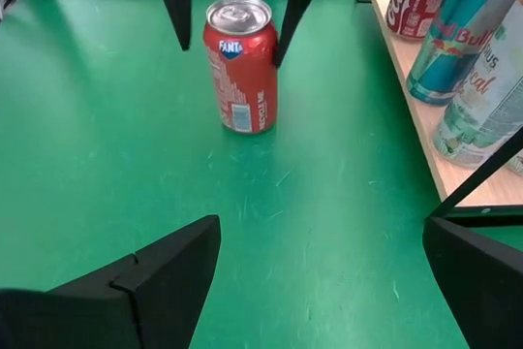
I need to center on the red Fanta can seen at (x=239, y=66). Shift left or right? left
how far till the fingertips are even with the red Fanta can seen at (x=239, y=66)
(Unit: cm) 18.7
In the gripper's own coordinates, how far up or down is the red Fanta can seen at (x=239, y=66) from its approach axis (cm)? 4.9 up
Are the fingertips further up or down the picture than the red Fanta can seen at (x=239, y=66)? down
